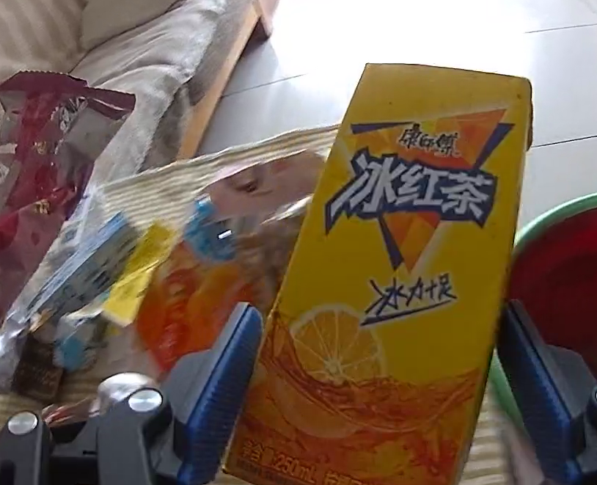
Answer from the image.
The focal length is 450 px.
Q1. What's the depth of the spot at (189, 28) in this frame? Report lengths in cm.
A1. Relative to the camera, the spot at (189, 28) sits at a depth of 119.8 cm.

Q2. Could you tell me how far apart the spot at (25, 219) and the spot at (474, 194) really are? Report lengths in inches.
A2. The segment joining the spot at (25, 219) and the spot at (474, 194) has a length of 7.3 in.

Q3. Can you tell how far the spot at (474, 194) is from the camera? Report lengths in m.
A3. The range from the camera to the spot at (474, 194) is 0.110 m.

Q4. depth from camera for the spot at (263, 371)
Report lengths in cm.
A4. The spot at (263, 371) has a depth from the camera of 11.3 cm.

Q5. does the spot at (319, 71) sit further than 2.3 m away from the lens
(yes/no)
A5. No.

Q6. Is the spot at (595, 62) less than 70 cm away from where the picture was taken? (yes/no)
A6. No.

